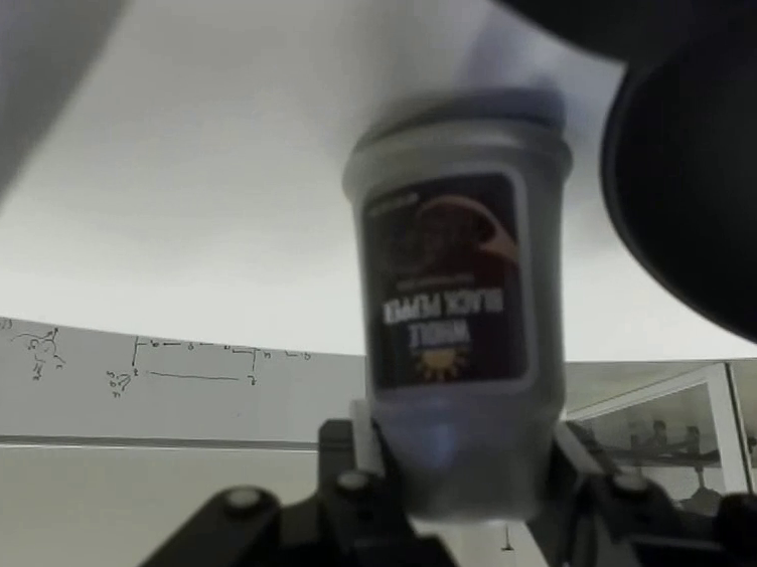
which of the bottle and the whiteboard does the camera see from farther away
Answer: the whiteboard
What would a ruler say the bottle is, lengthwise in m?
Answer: around 0.078 metres
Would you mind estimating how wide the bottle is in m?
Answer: around 0.037 metres
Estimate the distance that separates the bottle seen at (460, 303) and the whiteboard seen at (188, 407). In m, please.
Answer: around 1.272 metres
